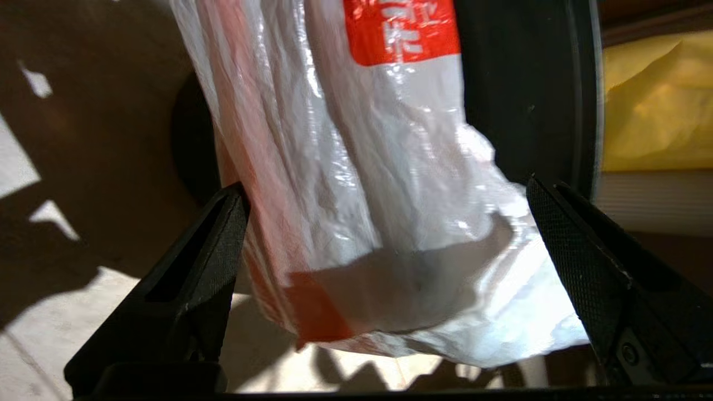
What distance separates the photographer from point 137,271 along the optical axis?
314 mm

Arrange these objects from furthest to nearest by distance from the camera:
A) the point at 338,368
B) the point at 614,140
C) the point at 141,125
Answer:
the point at 614,140 → the point at 338,368 → the point at 141,125

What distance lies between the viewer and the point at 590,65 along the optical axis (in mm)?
253

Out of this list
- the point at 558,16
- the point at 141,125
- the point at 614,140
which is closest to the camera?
the point at 558,16

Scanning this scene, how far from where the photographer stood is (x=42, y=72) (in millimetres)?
264

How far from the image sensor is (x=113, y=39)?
0.29m

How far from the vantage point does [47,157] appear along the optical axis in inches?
10.58

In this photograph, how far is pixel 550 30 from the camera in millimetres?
264

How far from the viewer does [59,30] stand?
0.878 ft

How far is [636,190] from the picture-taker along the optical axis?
65.2cm

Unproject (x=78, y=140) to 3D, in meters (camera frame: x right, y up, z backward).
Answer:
(-0.215, 0.048, -0.281)

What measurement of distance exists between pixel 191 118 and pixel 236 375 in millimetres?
262

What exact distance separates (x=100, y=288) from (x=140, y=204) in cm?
7.5

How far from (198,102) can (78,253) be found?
0.16m

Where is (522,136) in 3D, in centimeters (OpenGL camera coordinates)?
(13.6, 5.5, -29.9)

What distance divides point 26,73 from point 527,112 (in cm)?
37.3

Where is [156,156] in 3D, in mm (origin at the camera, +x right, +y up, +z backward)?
(-176, 41, -320)

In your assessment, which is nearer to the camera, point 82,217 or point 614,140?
point 82,217

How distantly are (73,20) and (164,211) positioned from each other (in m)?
0.16

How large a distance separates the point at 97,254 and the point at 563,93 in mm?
384

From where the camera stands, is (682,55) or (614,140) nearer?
(682,55)

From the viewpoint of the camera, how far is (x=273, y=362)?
0.41 meters
